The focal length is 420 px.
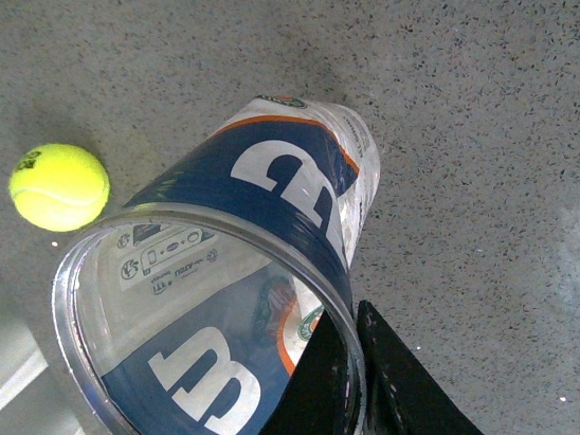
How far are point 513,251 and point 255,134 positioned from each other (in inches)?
9.75

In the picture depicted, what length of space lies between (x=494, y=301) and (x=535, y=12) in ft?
0.636

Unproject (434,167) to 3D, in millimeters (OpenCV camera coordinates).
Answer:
(98, -34, 283)

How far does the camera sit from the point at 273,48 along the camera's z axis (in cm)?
28.3

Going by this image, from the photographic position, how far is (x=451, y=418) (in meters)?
0.063

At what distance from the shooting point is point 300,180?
0.101m

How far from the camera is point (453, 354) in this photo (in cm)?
33.5

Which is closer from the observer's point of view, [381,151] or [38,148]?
[381,151]

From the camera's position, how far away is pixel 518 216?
0.280 meters

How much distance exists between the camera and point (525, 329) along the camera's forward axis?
310mm

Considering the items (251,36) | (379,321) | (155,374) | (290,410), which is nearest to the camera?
(290,410)

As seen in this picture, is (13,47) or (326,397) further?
(13,47)

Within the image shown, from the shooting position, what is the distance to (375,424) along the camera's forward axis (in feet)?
0.242

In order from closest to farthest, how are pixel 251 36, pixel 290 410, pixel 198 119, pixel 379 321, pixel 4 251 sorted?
pixel 290 410
pixel 379 321
pixel 251 36
pixel 198 119
pixel 4 251

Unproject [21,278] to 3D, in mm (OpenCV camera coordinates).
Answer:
(-293, 67, 468)

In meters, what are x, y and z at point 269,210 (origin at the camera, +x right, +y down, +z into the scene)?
(-0.004, -0.001, 0.083)

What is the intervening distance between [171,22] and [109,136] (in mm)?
107

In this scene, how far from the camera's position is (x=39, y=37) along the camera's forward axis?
1.081ft

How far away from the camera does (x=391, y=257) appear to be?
12.38 inches

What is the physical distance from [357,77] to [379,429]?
0.242 metres

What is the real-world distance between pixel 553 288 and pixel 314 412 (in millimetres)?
293

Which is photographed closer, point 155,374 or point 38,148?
point 155,374

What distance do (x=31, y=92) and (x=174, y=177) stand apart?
0.335 meters
